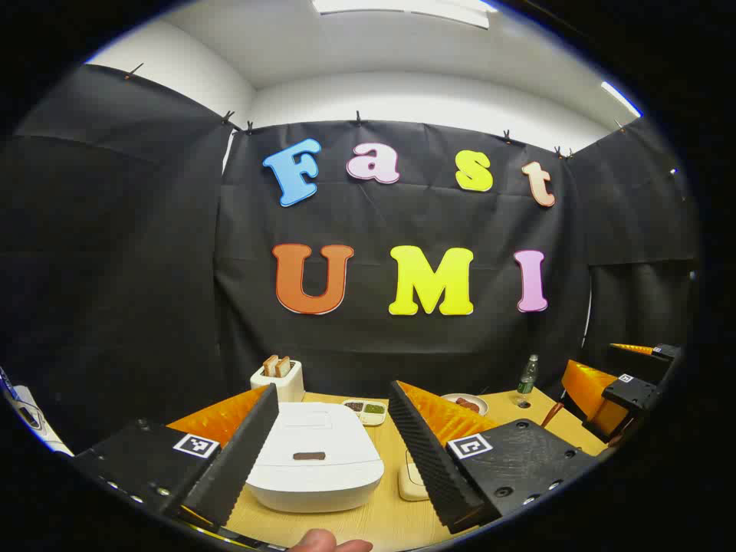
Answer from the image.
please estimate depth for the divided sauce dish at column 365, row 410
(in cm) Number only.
65.3

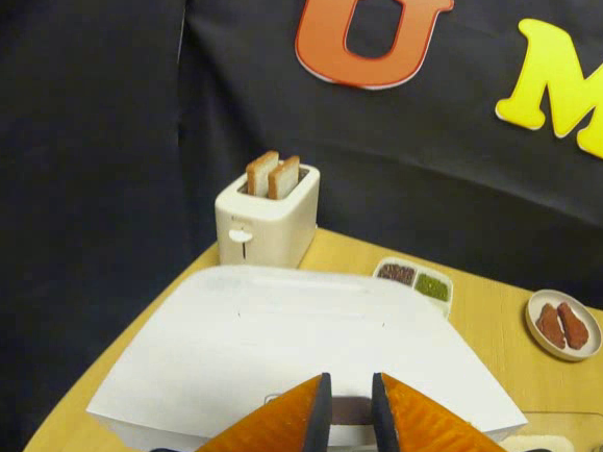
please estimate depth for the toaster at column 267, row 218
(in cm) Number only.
45.3

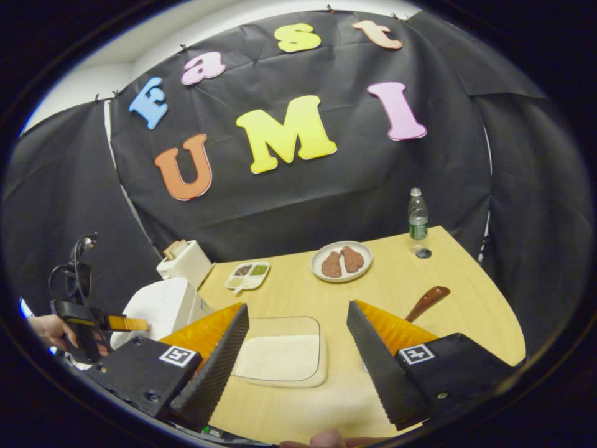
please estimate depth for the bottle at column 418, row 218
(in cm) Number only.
52.6

